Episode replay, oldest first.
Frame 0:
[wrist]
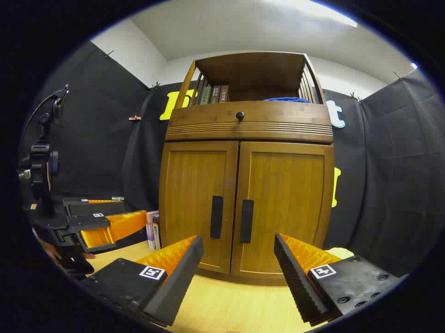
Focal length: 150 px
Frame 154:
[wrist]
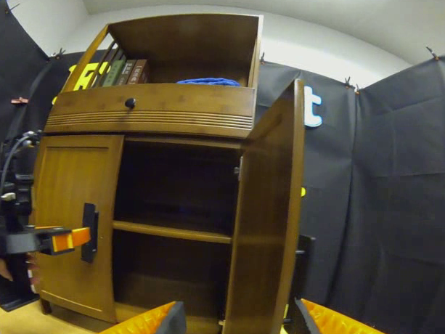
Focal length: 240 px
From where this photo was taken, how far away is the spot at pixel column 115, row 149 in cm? 50.0 cm.
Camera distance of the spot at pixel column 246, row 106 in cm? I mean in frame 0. Approximately 44.1 cm.
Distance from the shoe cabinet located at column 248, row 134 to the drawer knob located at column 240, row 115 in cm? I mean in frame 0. Best guess: 7.2 cm.
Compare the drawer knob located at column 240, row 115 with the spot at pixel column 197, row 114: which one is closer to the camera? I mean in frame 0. The drawer knob located at column 240, row 115, I think.
